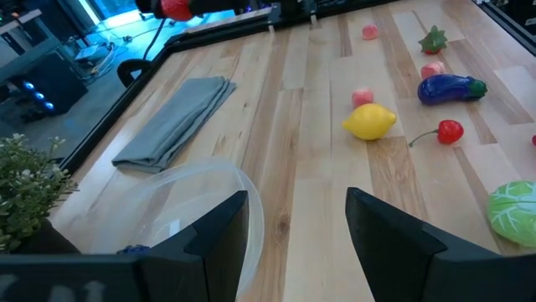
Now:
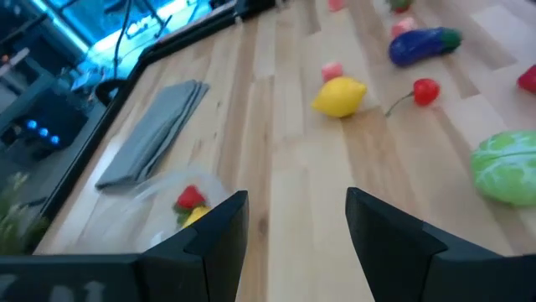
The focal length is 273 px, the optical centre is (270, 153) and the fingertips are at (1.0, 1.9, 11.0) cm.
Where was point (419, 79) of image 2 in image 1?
[445, 119]
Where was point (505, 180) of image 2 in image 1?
[519, 223]
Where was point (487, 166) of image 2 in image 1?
[504, 208]
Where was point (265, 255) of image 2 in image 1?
[284, 256]
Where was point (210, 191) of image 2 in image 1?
[233, 187]
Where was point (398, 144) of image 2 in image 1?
[418, 173]
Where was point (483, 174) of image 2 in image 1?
[500, 214]
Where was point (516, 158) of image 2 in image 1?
[532, 205]
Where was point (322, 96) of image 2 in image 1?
[354, 118]
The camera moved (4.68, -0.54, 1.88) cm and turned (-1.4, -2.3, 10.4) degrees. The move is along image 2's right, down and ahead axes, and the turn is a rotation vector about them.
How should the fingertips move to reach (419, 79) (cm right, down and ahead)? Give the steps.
In image 1: (445, 119)
Lens distortion: small
Without the rotation = (445, 119) rotated by (1.4, 2.3, -10.4) degrees = (452, 78)
Shift in x = 452 − 419 = 33 px
Pixels from centre = 452 − 270 = 182 px
Depth = (focal length × move right − pixels from centre × move ahead) / shift = (273 × 4.68 − 182 × 1.88) / 33 = (1277.64 − 342.16) / 33 = 935.48 / 33 = 28.3 cm
Right of the camera = (x − centre x) × depth / focal length = (419 − 270) × 28.3 / 273 = 15.4 cm
Down from the camera = (y − centre y) × depth / focal length = (79 − 153) × 28.3 / 273 = -7.7 cm
From the fingertips = (right, down, depth) − fingertips = (15.4, -7.7, 28.3) − (1.0, 1.9, 11.0) = (14.4, -9.6, 17.3) cm
Between the fingers? no
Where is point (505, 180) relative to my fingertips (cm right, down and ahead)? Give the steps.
In image 1: (519, 223)
Lens distortion: small
Without the rotation = (519, 223) rotated by (1.4, 2.3, -10.4) degrees = (547, 170)
Shift in x = 547 − 505 = 42 px
Pixels from centre = 547 − 270 = 277 px
Depth = (focal length × move right − pixels from centre × move ahead) / shift = (273 × 4.68 − 277 × 1.88) / 42 = (1277.64 − 520.76) / 42 = 756.88 / 42 = 18.0 cm
Right of the camera ≈ 15.7 cm
Down from the camera ≈ 1.8 cm
From the fingertips = (right, down, depth) − fingertips = (15.7, 1.8, 18.0) − (1.0, 1.9, 11.0) = (14.7, -0.1, 7.0) cm
Between the fingers? no
